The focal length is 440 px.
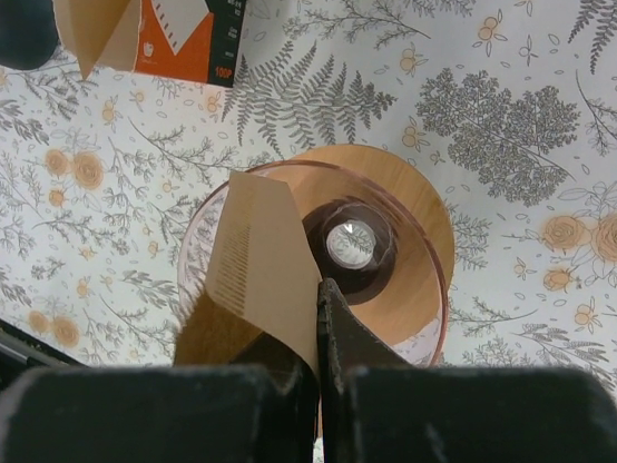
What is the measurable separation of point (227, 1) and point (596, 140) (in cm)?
30.4

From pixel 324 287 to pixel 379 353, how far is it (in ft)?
0.17

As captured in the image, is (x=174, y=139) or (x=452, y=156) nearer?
(x=452, y=156)

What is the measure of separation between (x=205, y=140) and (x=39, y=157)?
20.5cm

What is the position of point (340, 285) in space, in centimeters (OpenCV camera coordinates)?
(1.9, 3.1, 25.3)

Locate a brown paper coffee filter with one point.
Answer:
[261, 262]

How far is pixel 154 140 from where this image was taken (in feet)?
1.42

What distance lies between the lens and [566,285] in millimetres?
344

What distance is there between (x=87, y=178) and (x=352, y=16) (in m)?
0.32

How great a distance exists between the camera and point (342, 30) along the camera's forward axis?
35.5 centimetres

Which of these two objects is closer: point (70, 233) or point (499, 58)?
point (499, 58)

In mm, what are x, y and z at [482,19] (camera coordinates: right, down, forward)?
(131, -159, 322)

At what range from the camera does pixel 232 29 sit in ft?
1.21

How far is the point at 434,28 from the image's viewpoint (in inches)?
13.14

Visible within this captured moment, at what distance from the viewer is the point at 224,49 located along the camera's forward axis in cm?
36.4

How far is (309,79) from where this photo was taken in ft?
1.22

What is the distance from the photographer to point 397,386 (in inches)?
1.29

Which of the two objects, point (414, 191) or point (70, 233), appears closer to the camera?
point (414, 191)
